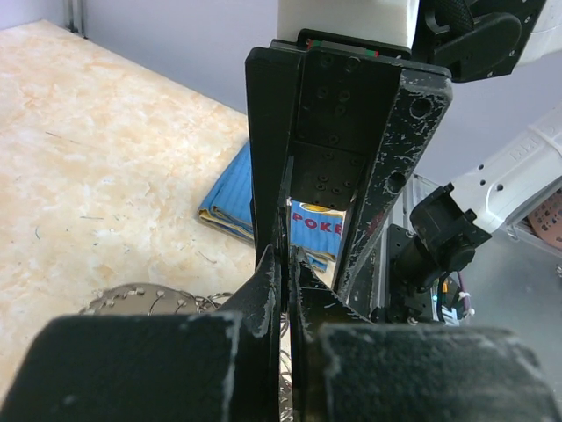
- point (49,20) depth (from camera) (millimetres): 672
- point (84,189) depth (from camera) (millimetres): 424
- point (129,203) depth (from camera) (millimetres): 433
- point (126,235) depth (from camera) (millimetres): 402
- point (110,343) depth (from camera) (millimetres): 32
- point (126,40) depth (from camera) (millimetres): 724
